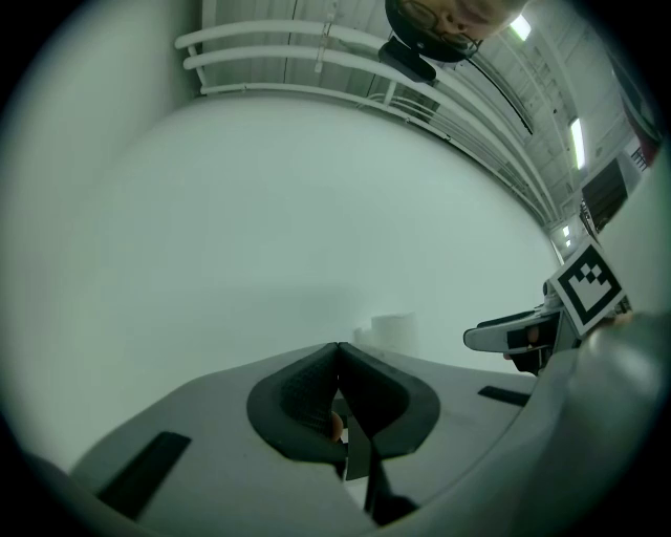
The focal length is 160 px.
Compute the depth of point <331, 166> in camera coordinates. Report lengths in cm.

The camera depth at point <331, 166> is 43.2 cm.

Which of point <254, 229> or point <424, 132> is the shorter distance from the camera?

Comparing point <254, 229> and point <424, 132>, the smaller distance from the camera belongs to point <254, 229>.

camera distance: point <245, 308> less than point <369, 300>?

yep

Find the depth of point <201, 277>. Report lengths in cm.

Point <201, 277> sits 22.4 cm from the camera.

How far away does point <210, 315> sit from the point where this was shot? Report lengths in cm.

The camera depth at point <210, 315> is 20.5 cm.

